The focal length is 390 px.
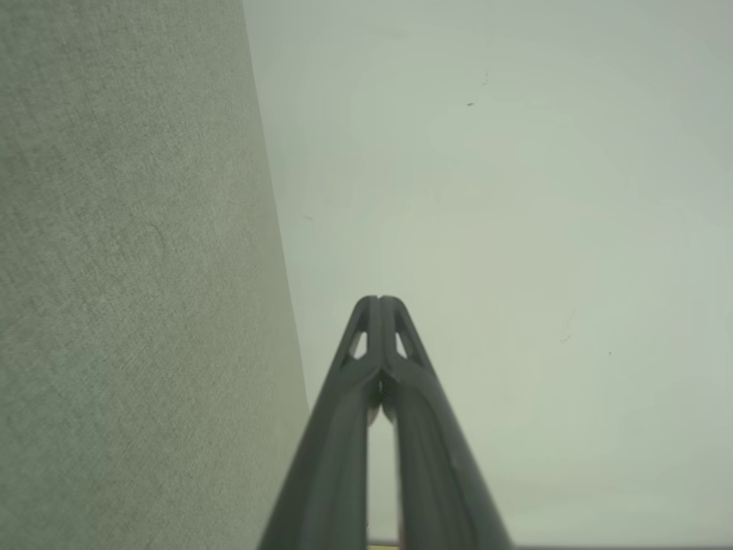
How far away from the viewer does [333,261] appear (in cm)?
65.2

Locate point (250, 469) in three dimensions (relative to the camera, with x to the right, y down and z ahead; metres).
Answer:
(-0.104, 0.175, 0.339)

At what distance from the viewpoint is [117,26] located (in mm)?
174

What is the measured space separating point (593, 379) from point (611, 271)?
216 millimetres

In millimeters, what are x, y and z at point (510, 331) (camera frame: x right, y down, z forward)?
(244, 96, 653)

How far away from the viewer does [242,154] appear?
32.3cm

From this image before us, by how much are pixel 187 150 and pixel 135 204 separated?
0.204ft

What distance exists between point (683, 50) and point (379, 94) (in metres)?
0.371

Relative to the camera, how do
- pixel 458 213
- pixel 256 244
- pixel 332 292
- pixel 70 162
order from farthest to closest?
pixel 332 292, pixel 458 213, pixel 256 244, pixel 70 162

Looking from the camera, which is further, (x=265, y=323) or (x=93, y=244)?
(x=265, y=323)

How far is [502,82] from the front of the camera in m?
0.514

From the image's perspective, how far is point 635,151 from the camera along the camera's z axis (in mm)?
519

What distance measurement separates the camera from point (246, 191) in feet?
1.089

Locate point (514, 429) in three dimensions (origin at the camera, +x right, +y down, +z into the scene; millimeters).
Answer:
(296, 307, 755)

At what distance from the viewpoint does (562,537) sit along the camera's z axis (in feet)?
2.940

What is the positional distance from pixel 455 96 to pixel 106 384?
20.34 inches

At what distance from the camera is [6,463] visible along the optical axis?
12.7 centimetres

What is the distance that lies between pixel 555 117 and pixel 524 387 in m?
0.456

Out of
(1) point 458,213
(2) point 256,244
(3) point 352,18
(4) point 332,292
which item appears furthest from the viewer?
(4) point 332,292

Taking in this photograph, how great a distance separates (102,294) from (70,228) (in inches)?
1.25

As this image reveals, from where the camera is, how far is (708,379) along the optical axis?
65.9 centimetres

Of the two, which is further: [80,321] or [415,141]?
[415,141]

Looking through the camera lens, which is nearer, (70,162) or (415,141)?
(70,162)
